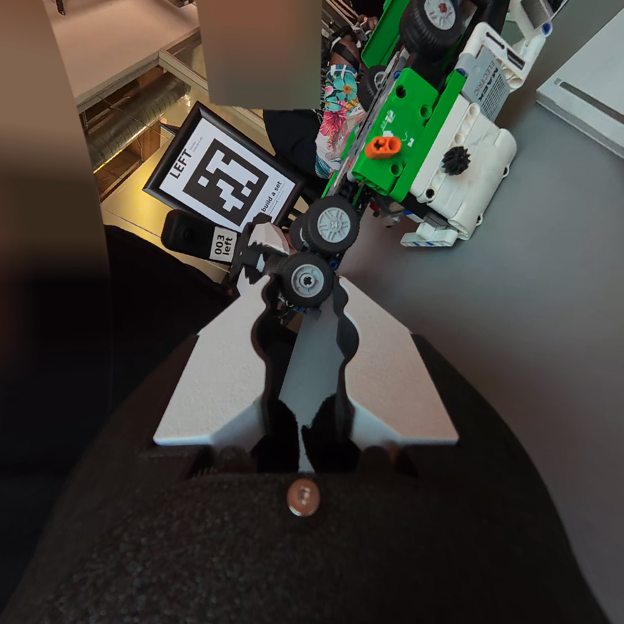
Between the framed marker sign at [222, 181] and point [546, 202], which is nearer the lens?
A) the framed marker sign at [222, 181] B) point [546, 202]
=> B
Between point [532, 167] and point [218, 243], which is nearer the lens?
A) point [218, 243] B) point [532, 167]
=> B
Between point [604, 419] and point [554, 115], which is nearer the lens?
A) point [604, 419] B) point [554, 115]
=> A
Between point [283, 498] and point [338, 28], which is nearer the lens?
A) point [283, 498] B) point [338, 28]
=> A
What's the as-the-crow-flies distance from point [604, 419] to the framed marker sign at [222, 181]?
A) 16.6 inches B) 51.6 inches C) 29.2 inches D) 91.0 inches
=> C
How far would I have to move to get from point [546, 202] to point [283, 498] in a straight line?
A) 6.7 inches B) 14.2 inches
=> A
